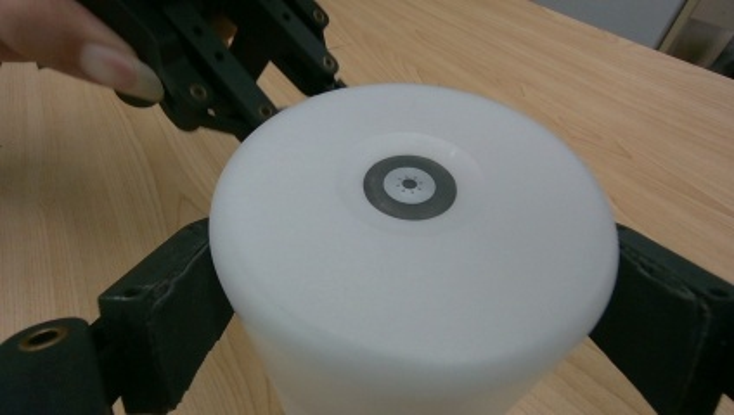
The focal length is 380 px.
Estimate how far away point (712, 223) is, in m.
0.229
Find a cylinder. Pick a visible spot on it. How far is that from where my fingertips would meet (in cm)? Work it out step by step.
Where the fingertips would meet: pixel (396, 229), depth ≈ 11.2 cm
Cylinder: pixel (407, 260), depth ≈ 6.0 cm
Forward = object depth − fingertip depth = 6.0 − 11.2 = -5.2 cm
Right of the fingertips ≈ -0.2 cm
Down from the fingertips ≈ 0.2 cm
Total distance = √(forward² + right² + down²) = √((-5.2)² + (-0.2)² + 0.2²) = 5.2 cm
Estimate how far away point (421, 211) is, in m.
0.067
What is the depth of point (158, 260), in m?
0.070
